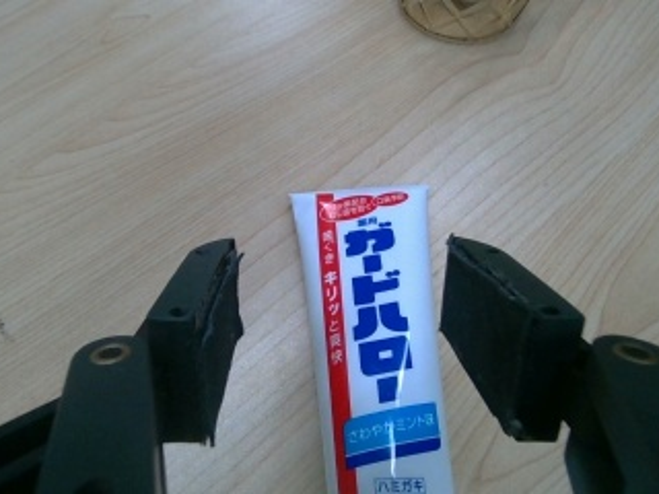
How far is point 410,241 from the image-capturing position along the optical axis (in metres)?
0.185

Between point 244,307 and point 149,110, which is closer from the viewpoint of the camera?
point 244,307

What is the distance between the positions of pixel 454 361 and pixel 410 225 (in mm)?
58

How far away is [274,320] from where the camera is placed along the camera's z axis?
0.618 ft

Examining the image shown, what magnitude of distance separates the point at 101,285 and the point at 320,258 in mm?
99

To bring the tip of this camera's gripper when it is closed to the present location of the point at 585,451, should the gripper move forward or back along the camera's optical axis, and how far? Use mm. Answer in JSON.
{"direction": "back", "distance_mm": 45}

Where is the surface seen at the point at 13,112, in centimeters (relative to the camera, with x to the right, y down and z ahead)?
(-16.9, -7.2, 22.5)

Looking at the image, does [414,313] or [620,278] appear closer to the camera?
[414,313]

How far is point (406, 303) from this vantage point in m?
0.174

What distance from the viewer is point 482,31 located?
24.0 centimetres

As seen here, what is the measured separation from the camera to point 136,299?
18.9 centimetres

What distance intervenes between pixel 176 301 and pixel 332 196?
125 mm

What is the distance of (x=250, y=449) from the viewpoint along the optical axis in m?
0.169

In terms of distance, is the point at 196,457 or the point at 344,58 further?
the point at 344,58

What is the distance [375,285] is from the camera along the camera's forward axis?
174 mm

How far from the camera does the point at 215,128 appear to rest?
0.224 metres

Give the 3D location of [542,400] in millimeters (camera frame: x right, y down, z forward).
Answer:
(35, 25, 76)

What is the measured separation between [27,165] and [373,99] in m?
0.179

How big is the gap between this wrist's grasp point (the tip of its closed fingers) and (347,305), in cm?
6.0

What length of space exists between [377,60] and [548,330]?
0.205m

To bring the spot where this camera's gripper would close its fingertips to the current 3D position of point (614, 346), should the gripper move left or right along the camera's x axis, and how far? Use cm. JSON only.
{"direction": "right", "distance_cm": 4.2}

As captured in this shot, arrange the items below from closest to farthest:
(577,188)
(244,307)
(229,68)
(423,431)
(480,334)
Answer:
(480,334) → (423,431) → (244,307) → (577,188) → (229,68)

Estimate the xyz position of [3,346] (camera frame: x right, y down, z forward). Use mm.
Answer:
(-140, 43, 180)

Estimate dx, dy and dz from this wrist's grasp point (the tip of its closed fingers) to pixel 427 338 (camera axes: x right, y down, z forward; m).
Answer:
(0.036, 0.027, 0.058)

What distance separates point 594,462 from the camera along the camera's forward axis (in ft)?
0.219

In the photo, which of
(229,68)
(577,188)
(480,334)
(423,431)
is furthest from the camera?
(229,68)

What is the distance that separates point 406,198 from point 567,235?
0.076 m
